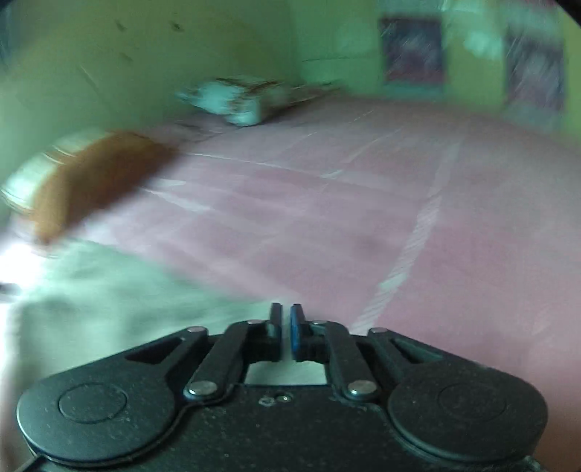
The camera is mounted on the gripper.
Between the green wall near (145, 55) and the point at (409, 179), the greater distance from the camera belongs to the green wall near (145, 55).
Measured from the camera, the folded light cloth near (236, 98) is 0.739 m away.
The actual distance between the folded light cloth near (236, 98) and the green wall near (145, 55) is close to 0.551 m.
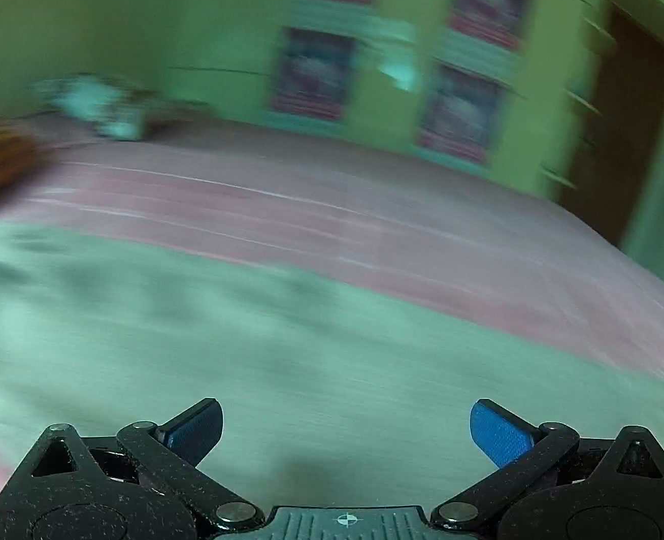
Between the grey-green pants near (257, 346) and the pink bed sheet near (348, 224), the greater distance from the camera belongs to the pink bed sheet.
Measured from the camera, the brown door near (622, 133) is 1.930 m away.
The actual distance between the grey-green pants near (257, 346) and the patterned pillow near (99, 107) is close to 0.893 m.
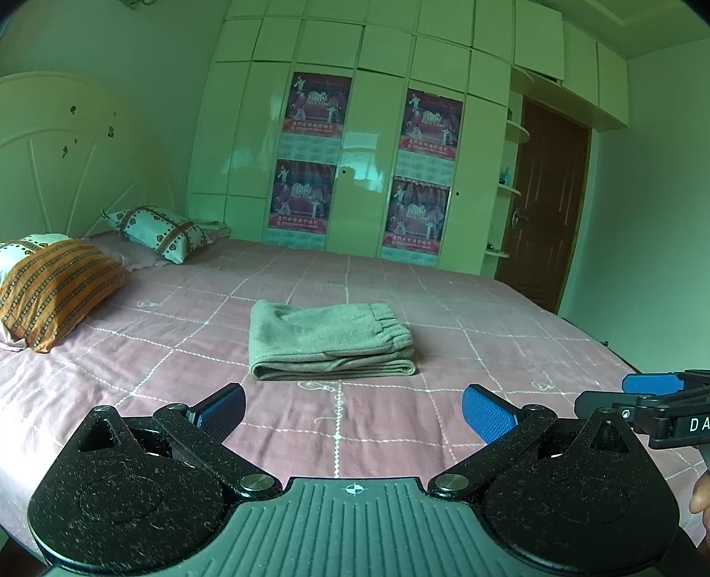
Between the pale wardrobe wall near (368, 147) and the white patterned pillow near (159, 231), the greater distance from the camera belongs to the pale wardrobe wall.
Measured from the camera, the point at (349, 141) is 1.877 m away.
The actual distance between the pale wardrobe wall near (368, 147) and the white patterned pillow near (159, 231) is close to 1.410 m.
